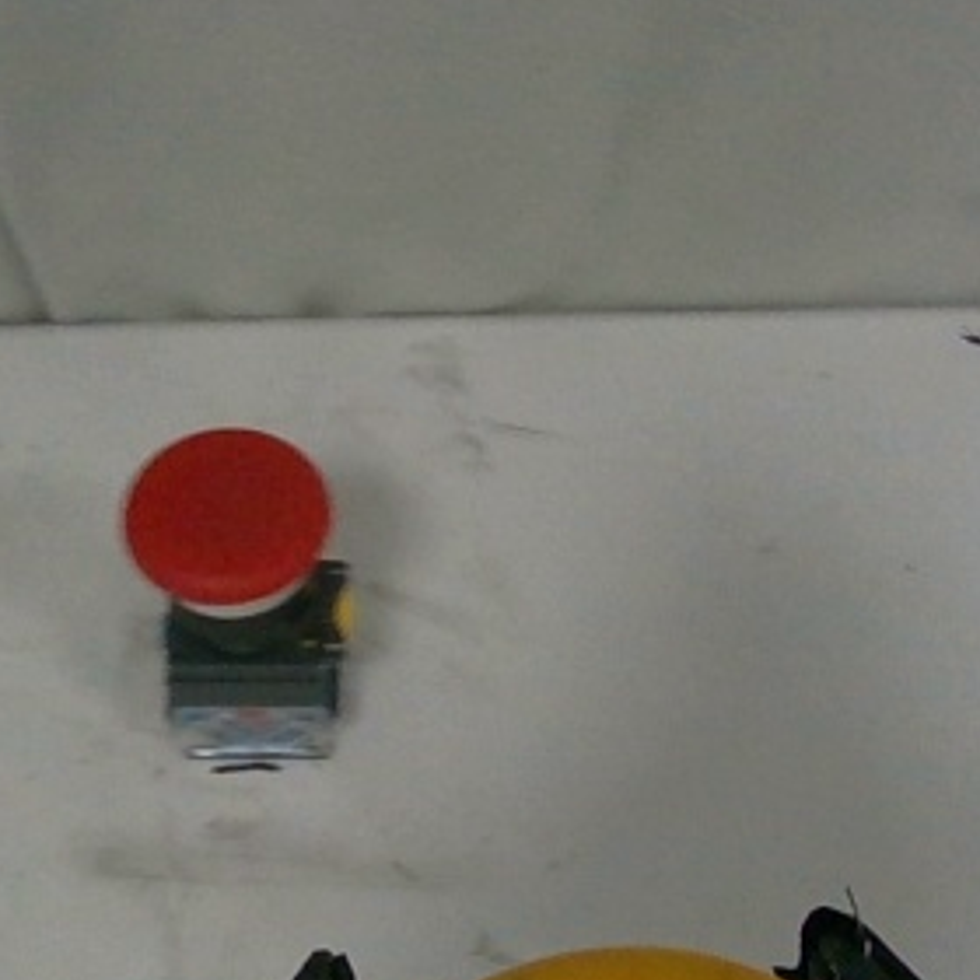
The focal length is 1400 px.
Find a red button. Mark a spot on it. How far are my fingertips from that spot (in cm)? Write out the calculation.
Where the fingertips would meet: at (517, 970), depth ~ 10.0 cm
Red button: at (232, 509), depth ~ 25.1 cm
Ahead = object depth - fingertip depth = 25.1 - 10.0 = 15.1 cm
Right of the fingertips ~ -3.9 cm
Down from the fingertips ~ -4.9 cm
Distance = sqrt(ahead**2 + right**2 + down**2) = sqrt(15.1**2 + (-3.9)**2 + (-4.9)**2) = 16.3 cm
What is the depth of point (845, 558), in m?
0.336
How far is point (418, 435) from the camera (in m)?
0.352
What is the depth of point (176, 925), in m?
0.290
